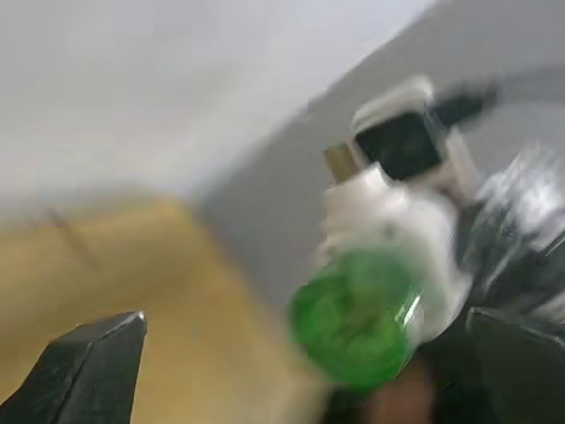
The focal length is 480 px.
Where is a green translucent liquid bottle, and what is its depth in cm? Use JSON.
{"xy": [356, 315], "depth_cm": 16.5}
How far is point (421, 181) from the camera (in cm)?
24.1
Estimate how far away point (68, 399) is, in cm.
6.5
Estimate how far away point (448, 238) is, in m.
0.18
